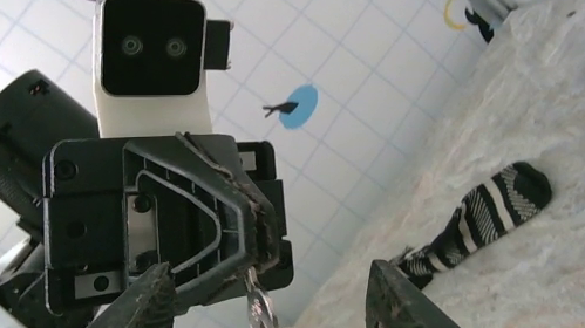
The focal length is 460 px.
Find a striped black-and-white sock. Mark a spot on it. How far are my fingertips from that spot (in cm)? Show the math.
Where the fingertips would meet: pixel (269, 286), depth: about 9.5 cm
Striped black-and-white sock: pixel (515, 195), depth: about 49.8 cm
Ahead = object depth - fingertip depth = 49.8 - 9.5 = 40.3 cm
Right of the fingertips: about 27.7 cm
Down from the fingertips: about 4.9 cm
Straight-line distance = sqrt(ahead^2 + right^2 + down^2) = sqrt(40.3^2 + 27.7^2 + 4.9^2) = 49.1 cm
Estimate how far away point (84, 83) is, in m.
0.71
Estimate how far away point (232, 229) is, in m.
0.13
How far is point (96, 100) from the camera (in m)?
0.18
